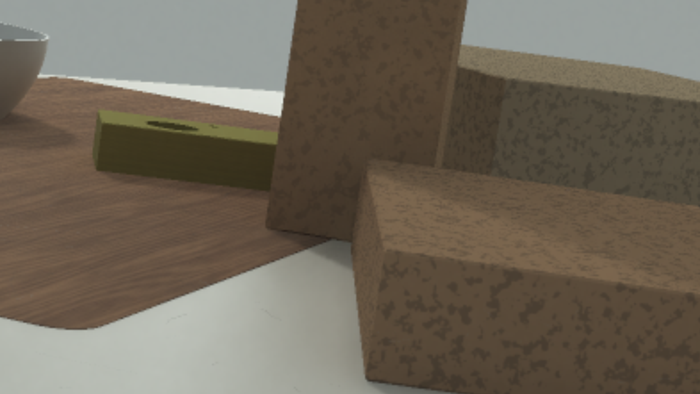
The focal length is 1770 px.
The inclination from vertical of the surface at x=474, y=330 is 0°.
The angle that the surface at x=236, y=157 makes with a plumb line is 0°.
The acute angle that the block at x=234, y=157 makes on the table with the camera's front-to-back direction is 79°.
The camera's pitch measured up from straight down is 82°.
